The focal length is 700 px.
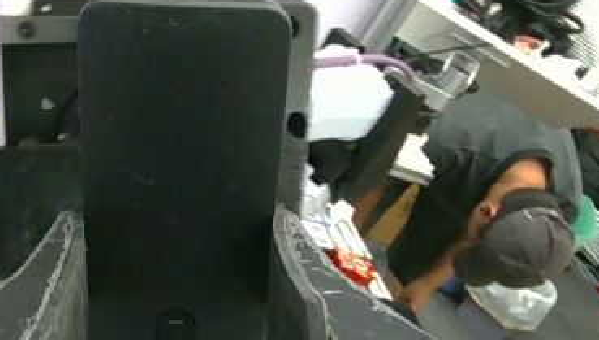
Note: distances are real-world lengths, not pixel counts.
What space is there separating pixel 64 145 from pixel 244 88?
0.132m

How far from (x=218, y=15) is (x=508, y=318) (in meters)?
2.864

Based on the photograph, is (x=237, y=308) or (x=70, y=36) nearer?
(x=237, y=308)

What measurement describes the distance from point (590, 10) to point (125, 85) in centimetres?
461.7

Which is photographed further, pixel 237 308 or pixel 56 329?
pixel 237 308

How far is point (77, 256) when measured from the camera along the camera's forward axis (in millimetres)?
116

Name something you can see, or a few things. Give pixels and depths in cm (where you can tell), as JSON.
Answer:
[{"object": "remote control", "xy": [182, 150], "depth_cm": 12.8}, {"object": "cap", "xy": [500, 233]}]

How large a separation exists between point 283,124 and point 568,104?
3.453ft

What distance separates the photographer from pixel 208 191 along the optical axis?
0.133 metres

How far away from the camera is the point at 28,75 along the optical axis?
23.3 centimetres

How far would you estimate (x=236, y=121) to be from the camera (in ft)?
0.419

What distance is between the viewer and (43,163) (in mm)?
232

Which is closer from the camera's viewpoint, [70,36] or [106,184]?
[106,184]

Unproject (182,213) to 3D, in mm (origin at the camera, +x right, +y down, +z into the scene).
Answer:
(-23, 8, 134)

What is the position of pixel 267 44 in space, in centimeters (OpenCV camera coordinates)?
(-0.6, -2.2, 12.3)

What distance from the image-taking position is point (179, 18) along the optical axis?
118mm

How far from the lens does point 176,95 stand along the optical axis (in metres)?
0.124

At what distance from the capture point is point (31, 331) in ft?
0.270
